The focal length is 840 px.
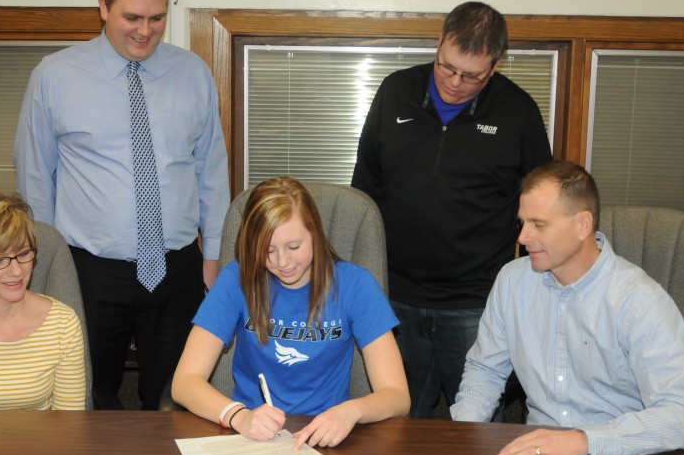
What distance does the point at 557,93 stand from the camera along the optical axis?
132 inches

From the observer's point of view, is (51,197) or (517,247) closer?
(51,197)

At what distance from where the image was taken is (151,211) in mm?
2488

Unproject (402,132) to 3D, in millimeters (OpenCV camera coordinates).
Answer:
(178, -280, 2490)

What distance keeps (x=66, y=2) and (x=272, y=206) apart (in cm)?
175

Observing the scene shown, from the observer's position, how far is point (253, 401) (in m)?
2.01

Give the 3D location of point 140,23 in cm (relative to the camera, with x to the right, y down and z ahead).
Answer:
(-57, -58, 237)

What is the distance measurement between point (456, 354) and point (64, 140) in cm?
133

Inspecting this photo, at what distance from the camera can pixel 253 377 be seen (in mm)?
2009

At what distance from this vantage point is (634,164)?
134 inches

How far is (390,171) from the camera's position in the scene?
8.23ft

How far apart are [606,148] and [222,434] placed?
7.51 ft

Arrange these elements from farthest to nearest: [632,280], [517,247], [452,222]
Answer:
[517,247] → [452,222] → [632,280]

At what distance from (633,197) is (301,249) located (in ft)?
6.63

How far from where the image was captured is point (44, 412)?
1.75 meters

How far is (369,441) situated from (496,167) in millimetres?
1083

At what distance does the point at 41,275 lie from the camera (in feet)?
6.84

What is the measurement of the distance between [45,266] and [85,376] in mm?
298

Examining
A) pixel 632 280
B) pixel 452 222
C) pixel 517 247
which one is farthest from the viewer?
pixel 517 247

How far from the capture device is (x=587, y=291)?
1.90m

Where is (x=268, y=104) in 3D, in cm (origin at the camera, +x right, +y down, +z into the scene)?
(-30, -49, 338)

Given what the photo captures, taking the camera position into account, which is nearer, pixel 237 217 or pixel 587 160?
pixel 237 217

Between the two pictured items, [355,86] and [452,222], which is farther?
[355,86]
